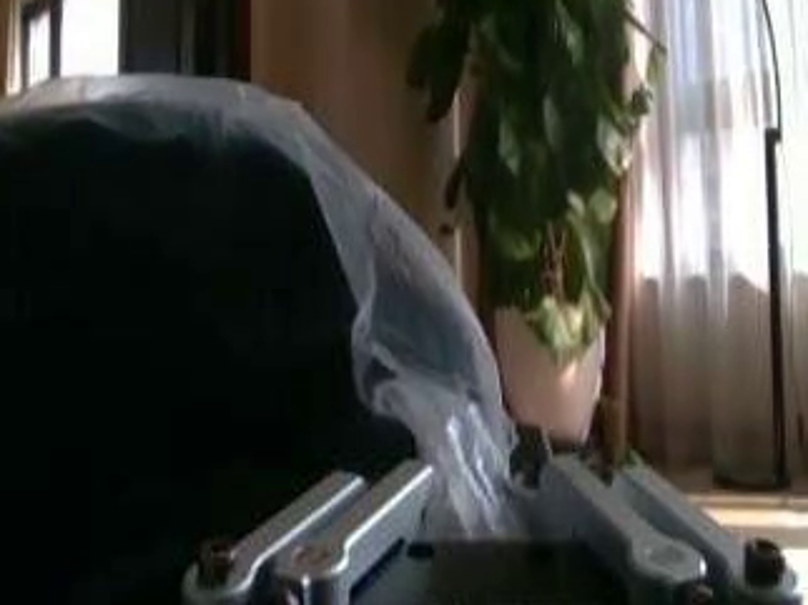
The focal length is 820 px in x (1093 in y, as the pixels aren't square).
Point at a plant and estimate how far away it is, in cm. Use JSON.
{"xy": [530, 23], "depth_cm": 227.0}
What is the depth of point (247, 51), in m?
2.629
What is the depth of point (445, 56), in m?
2.311
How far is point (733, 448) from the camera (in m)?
2.589
